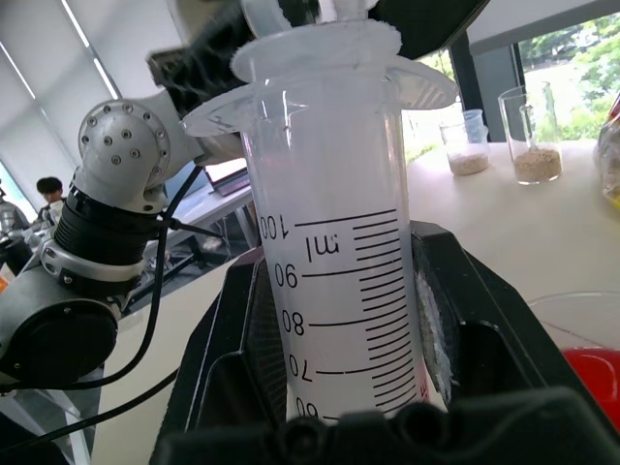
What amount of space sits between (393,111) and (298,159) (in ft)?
0.072

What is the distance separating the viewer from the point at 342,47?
0.068 metres

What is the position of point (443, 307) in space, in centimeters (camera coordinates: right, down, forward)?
(2.4, 1.3, 6.5)

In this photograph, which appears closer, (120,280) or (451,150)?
(120,280)

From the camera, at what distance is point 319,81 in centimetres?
6.9

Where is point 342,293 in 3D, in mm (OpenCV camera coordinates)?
(7, 12, 72)

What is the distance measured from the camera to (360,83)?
7.1cm

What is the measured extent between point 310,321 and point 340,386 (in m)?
0.015

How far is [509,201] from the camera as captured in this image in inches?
18.69

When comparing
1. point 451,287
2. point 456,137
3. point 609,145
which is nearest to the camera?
point 451,287

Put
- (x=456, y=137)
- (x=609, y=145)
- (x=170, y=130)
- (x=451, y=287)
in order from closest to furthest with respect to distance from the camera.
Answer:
1. (x=451, y=287)
2. (x=170, y=130)
3. (x=609, y=145)
4. (x=456, y=137)

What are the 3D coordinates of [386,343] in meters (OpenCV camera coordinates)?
(0.017, 0.022, 0.077)

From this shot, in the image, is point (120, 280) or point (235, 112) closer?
point (235, 112)

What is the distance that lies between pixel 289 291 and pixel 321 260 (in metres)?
0.010

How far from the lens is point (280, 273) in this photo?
0.254ft

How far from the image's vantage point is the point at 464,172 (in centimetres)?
60.2

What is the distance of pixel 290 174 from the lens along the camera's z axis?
0.073 meters

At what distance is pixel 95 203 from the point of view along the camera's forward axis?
0.228 metres

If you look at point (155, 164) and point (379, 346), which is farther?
point (155, 164)

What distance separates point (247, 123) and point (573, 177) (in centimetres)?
52.2

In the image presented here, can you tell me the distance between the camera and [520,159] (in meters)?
0.495

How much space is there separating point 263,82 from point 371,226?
3.4 cm

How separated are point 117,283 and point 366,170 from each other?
0.233 metres
